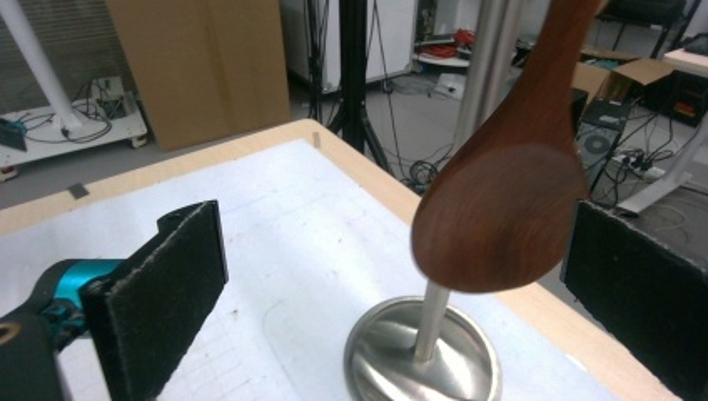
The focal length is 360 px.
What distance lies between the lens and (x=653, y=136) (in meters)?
2.002

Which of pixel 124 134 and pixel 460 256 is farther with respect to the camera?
pixel 124 134

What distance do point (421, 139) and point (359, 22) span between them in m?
0.854

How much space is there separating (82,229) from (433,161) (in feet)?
5.155

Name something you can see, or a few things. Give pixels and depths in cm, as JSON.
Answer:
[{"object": "spoon bowl", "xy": [501, 208], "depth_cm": 15.8}]

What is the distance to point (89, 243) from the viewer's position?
478mm

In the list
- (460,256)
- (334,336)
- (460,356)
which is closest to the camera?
(460,256)

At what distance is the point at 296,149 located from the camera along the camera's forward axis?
666mm

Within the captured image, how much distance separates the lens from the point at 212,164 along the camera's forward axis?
64.3 cm

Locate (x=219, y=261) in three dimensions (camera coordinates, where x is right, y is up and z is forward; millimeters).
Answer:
(-33, -15, 90)

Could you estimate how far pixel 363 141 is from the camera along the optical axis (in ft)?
5.211

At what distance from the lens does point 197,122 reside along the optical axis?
6.244ft

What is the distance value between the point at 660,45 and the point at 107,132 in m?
3.251

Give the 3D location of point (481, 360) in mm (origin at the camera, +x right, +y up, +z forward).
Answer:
(122, -152, 343)

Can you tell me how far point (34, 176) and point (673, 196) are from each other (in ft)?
9.561

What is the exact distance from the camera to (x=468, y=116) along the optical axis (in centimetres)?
18.8

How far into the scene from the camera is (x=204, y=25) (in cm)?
166.9

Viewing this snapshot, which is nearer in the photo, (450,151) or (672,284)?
(672,284)
